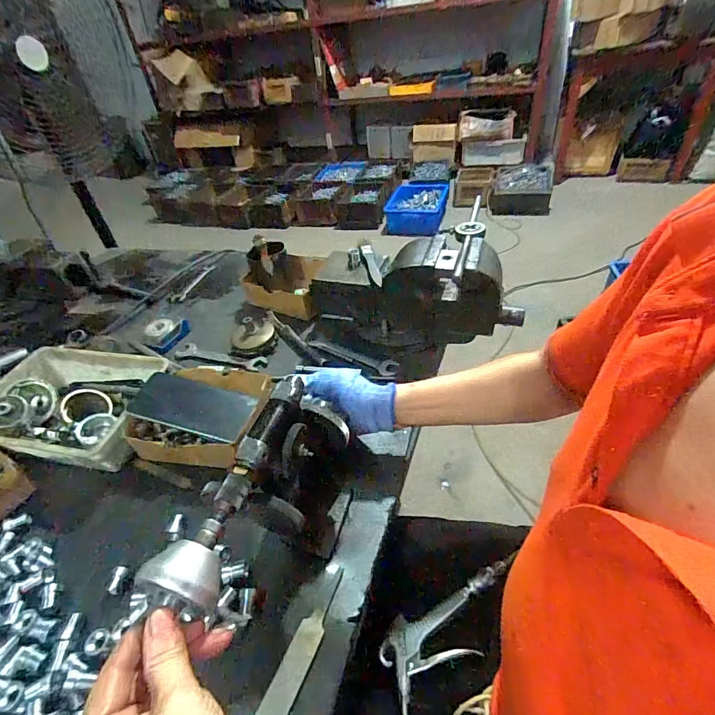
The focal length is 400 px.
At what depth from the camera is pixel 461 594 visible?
484mm

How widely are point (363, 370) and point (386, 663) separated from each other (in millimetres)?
374

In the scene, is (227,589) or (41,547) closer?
(227,589)

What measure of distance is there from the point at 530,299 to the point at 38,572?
5.832ft

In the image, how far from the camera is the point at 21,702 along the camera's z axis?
1.136 feet

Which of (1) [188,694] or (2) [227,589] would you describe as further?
(2) [227,589]

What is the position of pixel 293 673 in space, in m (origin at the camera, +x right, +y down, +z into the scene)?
(-0.055, 0.275, 0.350)

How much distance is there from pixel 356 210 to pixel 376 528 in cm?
229.0

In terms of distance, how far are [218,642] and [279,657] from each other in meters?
0.140

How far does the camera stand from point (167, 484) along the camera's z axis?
51.1 cm

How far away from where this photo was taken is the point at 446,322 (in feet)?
2.087

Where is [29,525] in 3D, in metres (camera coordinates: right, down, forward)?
(-0.395, 0.203, 0.484)

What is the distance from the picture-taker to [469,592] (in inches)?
18.93

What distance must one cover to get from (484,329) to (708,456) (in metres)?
0.479

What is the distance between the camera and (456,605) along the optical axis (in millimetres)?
477

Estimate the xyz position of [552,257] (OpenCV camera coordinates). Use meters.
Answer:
(1.047, -0.537, 2.155)

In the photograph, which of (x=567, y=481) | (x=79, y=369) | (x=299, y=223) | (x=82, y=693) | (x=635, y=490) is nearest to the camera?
(x=635, y=490)

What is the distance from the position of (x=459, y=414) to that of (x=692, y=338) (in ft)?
0.954

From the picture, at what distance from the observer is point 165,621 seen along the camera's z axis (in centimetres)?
23.8

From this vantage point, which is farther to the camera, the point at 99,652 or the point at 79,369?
the point at 79,369

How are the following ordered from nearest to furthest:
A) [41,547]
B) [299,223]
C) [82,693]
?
[82,693]
[41,547]
[299,223]

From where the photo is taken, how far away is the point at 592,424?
10.07 inches

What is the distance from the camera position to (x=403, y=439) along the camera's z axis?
53.5 centimetres
